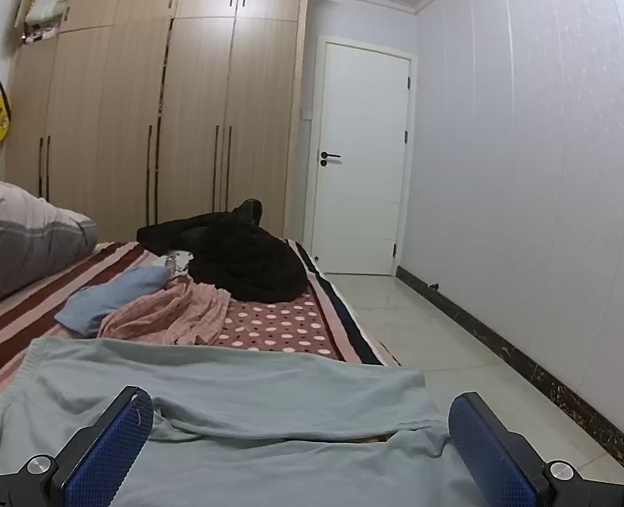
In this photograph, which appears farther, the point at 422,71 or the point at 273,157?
the point at 422,71

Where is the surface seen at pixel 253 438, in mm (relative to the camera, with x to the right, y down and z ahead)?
(-61, 193, 330)

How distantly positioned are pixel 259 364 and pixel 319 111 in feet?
8.491

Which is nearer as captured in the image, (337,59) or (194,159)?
(194,159)

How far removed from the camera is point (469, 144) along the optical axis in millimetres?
2088

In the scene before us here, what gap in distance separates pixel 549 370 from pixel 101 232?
8.914 feet

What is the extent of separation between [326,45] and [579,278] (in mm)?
2498

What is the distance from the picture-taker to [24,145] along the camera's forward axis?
1.788 m

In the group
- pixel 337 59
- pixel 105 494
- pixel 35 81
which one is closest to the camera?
pixel 105 494

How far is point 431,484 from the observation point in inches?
10.69

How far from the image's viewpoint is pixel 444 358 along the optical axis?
1.659 m

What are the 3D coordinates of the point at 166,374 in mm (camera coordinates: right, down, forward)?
(-207, 168, 451)

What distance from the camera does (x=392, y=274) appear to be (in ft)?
10.389

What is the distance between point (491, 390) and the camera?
4.503 ft

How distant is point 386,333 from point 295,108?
1.491m

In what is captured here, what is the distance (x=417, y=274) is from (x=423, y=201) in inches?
23.37

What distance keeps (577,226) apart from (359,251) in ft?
6.499

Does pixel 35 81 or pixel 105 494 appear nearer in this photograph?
pixel 105 494

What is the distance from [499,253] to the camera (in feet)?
5.967

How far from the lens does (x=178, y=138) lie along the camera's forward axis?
6.673 feet

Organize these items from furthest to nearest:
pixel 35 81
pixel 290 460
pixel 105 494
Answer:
1. pixel 35 81
2. pixel 290 460
3. pixel 105 494

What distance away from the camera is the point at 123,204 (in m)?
2.045

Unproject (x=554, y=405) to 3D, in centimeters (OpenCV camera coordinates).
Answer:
(112.3, 65.3, 122.4)
